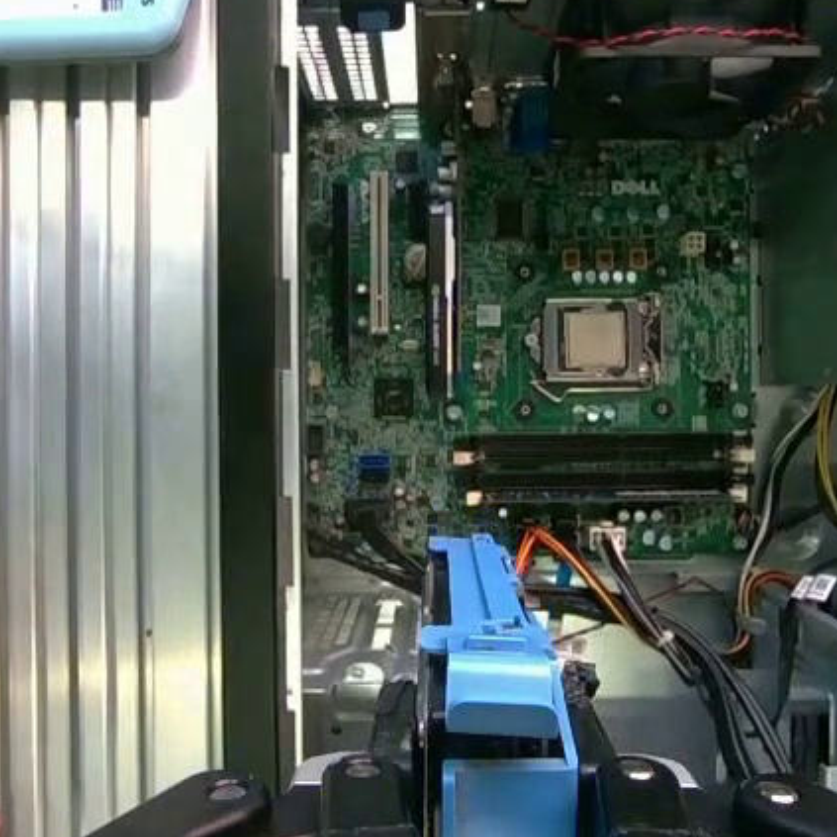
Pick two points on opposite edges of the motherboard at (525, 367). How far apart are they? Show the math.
Real size ≈ 20.6 cm
Endpoints: (521, 532), (532, 152)
Apparent size = √((532 − 521)² + (532 − 152)²) = 380 px
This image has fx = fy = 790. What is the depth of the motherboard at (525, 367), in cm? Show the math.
Depth = focal length × real size / apparent size = 790 × 20.6 / 380 = 42.8 cm
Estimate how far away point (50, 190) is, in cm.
44.0
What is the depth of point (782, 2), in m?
0.281
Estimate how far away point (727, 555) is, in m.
0.433
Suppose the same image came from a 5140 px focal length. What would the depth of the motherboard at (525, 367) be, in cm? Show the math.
Depth = focal length × real size / apparent size = 5140 × 20.6 / 380 = 278.6 cm
